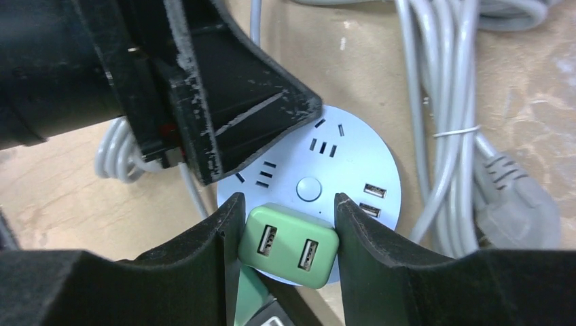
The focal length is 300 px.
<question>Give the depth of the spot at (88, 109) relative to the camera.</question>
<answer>0.121 m, roughly.</answer>
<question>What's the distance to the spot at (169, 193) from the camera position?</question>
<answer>Its depth is about 0.256 m.</answer>
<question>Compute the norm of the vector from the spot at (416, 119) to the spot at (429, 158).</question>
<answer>Just about 0.032 m.</answer>
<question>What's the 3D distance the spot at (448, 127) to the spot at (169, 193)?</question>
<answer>Just about 0.220 m.</answer>
